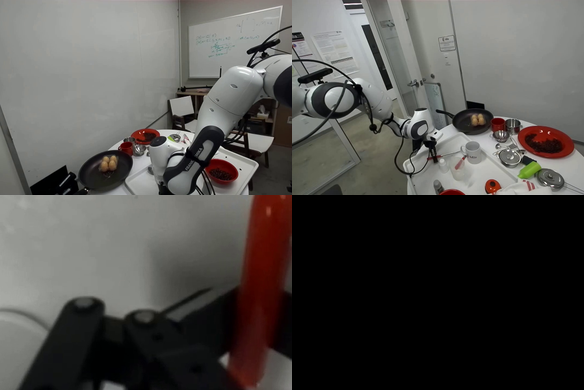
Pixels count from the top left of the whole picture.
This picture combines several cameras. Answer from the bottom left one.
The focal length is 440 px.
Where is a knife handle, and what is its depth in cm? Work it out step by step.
Location: (272, 236)
Edge pixels: (241, 277), (284, 286)
Apparent span = sqrt((284 - 241)^2 + (286 - 277)^2) = 44 px
Actual span ≈ 1.4 cm
Depth = focal length * actual span / apparent span = 440 * 1.4 / 44 = 14.0 cm
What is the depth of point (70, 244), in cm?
16.5
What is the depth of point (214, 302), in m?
0.136
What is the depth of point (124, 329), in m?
0.115
